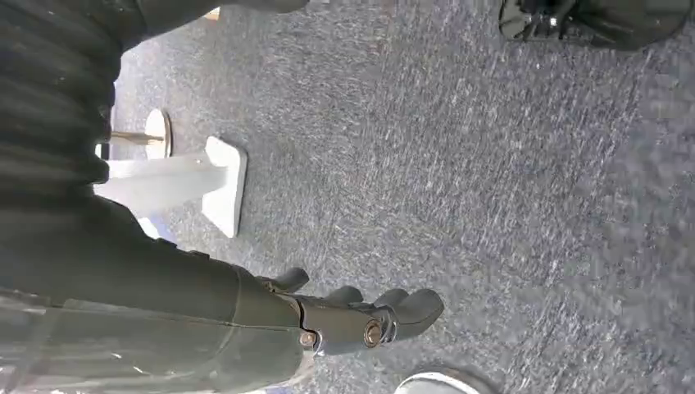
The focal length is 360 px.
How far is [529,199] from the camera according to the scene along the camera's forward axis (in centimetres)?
49.8

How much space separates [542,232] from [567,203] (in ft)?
0.173

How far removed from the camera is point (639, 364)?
1.388 ft

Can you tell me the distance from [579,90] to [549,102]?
0.115 feet

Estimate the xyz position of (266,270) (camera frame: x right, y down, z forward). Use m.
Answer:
(-0.243, 0.211, 1.061)

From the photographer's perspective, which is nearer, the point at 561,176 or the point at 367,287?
the point at 561,176

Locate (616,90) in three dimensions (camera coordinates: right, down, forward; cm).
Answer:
(31.8, -12.9, 41.5)

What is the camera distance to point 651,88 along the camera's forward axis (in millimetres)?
391

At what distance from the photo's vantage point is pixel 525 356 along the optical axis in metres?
0.522

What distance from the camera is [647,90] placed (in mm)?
395

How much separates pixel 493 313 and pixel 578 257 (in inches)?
6.20

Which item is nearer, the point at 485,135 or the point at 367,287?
the point at 485,135

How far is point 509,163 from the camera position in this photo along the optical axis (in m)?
0.514

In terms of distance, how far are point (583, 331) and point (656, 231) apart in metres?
0.157

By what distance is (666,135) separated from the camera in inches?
15.22

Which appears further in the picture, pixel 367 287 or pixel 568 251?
pixel 367 287

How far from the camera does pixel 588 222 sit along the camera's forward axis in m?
0.448

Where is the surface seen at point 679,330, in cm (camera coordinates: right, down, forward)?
(37.2, 14.6, 39.5)

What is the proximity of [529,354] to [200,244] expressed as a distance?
1285 millimetres

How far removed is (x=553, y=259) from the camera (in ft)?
1.582

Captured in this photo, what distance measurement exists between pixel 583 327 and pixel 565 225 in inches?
5.35
